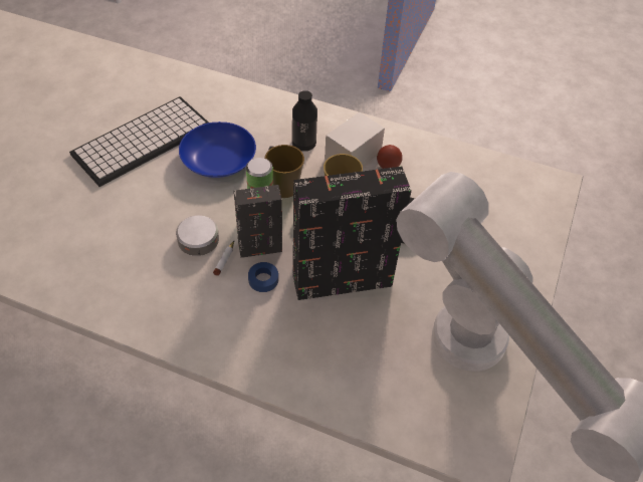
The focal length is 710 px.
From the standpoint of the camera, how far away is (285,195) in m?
1.525

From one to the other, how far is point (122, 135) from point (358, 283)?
66.9 centimetres

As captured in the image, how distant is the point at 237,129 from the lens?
1.619 m

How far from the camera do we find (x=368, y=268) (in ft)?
4.371

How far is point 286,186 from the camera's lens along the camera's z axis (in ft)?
4.908

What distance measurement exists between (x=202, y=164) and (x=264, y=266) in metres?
0.331

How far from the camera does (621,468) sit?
1.028 meters

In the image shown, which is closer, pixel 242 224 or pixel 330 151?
pixel 242 224

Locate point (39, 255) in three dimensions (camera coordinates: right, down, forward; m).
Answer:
(-0.570, 0.029, 1.413)

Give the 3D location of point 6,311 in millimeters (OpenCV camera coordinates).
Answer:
(-926, 208, 2052)

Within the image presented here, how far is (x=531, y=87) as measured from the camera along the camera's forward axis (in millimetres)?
2768

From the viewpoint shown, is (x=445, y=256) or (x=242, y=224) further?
(x=242, y=224)

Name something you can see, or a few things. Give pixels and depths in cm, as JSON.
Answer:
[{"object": "cup", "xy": [285, 163], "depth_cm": 153.6}, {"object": "box", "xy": [258, 220], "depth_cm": 134.9}, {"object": "bottle", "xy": [304, 123], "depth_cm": 155.7}]

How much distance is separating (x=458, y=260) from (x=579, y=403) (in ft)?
0.894

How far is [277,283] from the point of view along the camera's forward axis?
4.566 ft

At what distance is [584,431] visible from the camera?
1.037 m

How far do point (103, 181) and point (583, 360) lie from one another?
1.026m

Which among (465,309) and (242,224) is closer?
(465,309)
